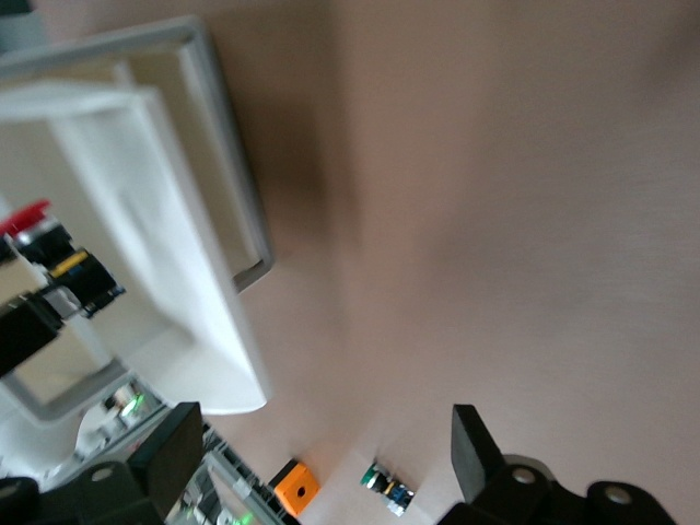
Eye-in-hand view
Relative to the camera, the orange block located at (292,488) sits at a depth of 0.891 metres.
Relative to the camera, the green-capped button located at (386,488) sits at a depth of 0.641 metres.
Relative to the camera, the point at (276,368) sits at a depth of 0.724 metres.
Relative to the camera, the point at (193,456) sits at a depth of 0.143 metres.
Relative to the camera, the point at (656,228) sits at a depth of 0.230 metres.
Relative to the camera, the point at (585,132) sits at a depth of 0.230 metres.
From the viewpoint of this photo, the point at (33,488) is 0.102 metres away.
